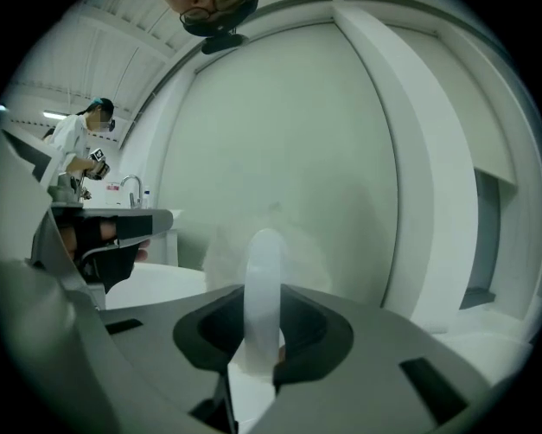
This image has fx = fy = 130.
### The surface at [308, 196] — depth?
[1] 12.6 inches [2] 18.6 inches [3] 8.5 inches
2

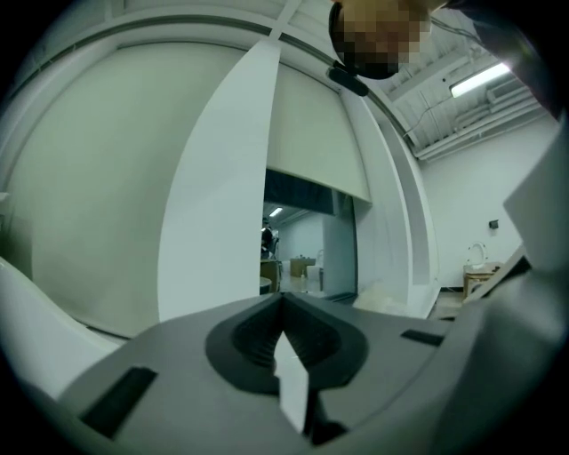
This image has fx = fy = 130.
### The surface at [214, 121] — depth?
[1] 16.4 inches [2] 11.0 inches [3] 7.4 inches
2

